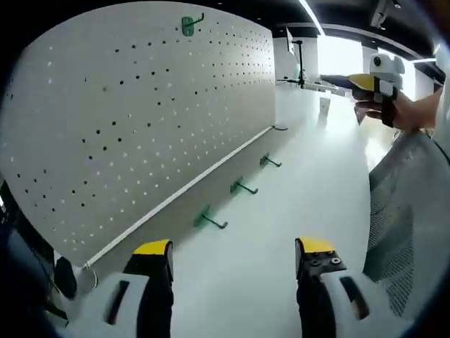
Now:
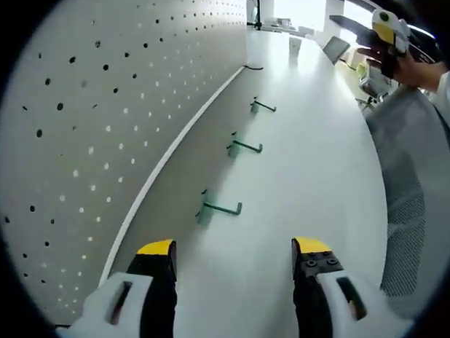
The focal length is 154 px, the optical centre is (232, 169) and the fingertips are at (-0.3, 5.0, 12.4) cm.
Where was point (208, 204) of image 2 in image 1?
[205, 216]
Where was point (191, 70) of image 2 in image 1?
[218, 128]
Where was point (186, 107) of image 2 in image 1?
[204, 159]
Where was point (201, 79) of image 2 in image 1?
[227, 136]
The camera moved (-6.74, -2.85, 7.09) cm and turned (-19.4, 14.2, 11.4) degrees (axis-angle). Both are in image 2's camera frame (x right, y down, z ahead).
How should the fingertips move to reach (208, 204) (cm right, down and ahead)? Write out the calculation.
In image 1: (205, 216)
Lens distortion: small
Corrected for the turn = (205, 216) rotated by (19.4, -14.2, -11.4) degrees = (171, 172)
Disparity in x = 171 - 208 = -37 px
Pixels from centre = 171 - 232 = -61 px
Depth = (focal length * move right - pixels from centre * move ahead) / disparity = (154 * (-6.74) - (-61) * 7.09) / (-37) = (-1037.96 - (-432.49)) / (-37) = -605.47 / (-37) = 16.4 cm
Right of the camera = (x - centre x) * depth / focal length = (208 - 232) * 16.4 / 154 = -2.6 cm
Down from the camera = (y - centre y) * depth / focal length = (204 - 169) * 16.4 / 154 = 3.7 cm
Offset = (right, down, depth) - fingertips = (-2.6, 3.7, 16.4) - (-0.3, 5.0, 12.4) = (-2.3, -1.3, 4.0) cm
If I closed now, would that point be between the fingertips? no
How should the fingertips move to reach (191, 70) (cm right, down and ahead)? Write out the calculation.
In image 1: (218, 128)
Lens distortion: too large to triangulate
Estimated depth ≈ 19.1 cm
Right of the camera ≈ -6.2 cm
Down from the camera ≈ -14.9 cm
Offset = (right, down, depth) - fingertips = (-6.2, -14.9, 19.1) - (-0.3, 5.0, 12.4) = (-5.9, -19.9, 6.7) cm
If I closed now, would that point be between the fingertips? no
